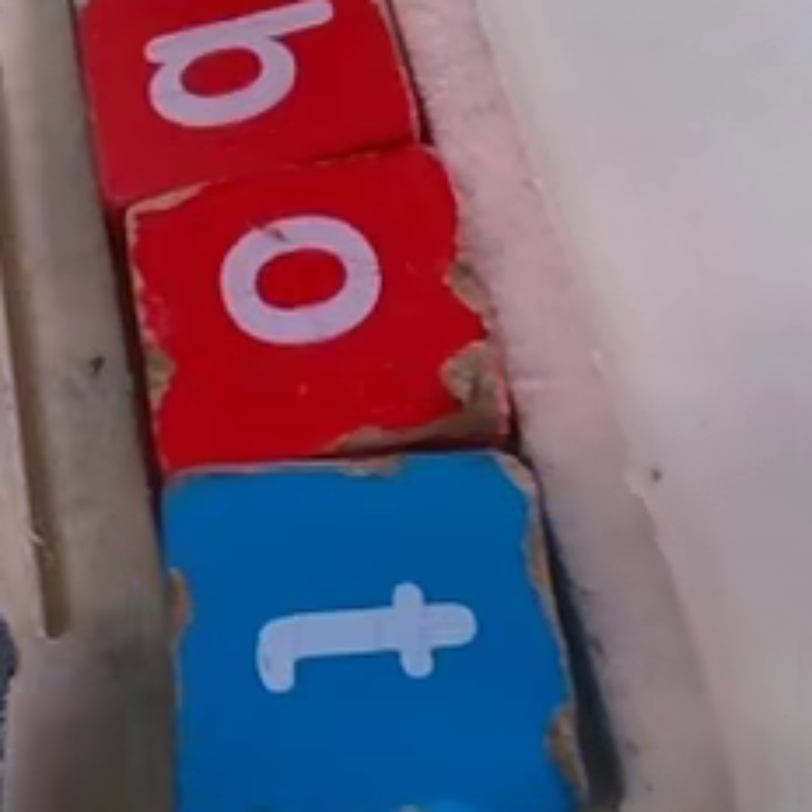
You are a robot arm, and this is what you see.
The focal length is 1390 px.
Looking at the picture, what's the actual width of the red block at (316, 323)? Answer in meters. 0.028m
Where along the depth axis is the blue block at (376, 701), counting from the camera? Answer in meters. 0.101m
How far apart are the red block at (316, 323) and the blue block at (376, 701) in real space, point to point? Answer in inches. 1.3in
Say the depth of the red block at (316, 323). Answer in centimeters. 11.6cm
